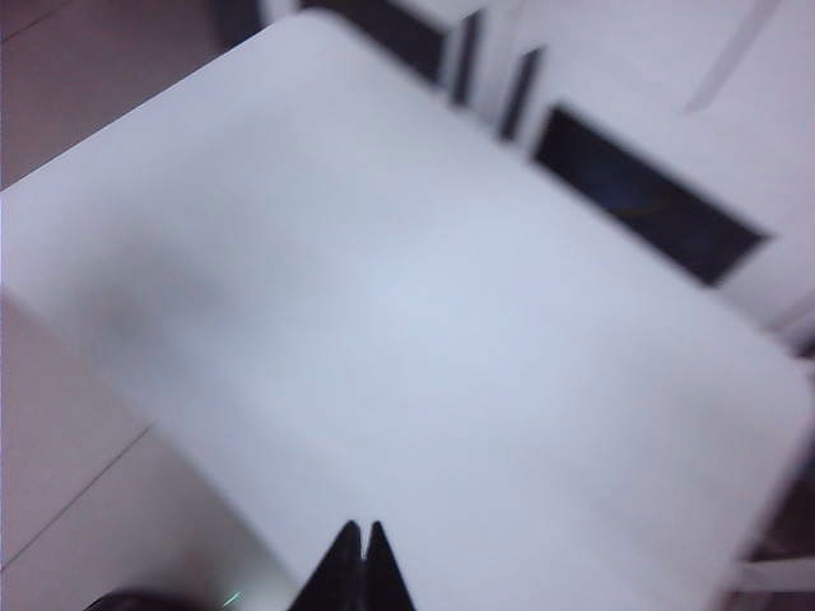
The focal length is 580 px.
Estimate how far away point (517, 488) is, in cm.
48.5
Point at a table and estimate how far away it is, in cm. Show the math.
Location: (408, 331)
Endpoints: (261, 538), (529, 169)
Size in the image = sqrt((529 - 261)^2 + (538 - 169)^2) = 456 px
Actual size ≈ 44.8 cm
Distance from the camera = focal length * actual size / size in the image = 580 * 44.8 / 456 = 57.0 cm
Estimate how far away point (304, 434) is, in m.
0.491
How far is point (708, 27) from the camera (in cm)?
45.6
